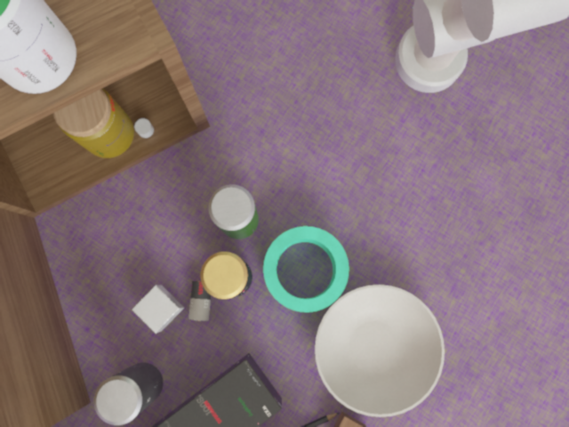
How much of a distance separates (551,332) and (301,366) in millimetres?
335

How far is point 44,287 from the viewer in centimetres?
78.5

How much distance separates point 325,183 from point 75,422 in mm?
454

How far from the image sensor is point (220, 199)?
0.708 meters

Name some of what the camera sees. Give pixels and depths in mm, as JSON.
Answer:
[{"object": "can", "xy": [226, 276], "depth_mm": 697}, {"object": "cube", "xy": [157, 308], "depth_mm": 783}]

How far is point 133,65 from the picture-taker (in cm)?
56.7

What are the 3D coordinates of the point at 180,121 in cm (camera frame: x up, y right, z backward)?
(12.4, -14.0, -83.9)

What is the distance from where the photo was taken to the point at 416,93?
2.831ft

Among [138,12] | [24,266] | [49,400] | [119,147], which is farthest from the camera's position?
[119,147]

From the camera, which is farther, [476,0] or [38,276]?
[38,276]

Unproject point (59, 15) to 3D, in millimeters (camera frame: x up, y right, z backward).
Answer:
(181, -206, -569)

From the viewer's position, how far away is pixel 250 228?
762 millimetres

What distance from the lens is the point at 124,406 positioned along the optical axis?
0.679 metres

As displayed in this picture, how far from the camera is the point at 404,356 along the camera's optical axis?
815mm

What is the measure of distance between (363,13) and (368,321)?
0.428 m

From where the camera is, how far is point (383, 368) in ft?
2.668

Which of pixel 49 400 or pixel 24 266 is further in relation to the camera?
pixel 24 266

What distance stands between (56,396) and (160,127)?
1.185 ft
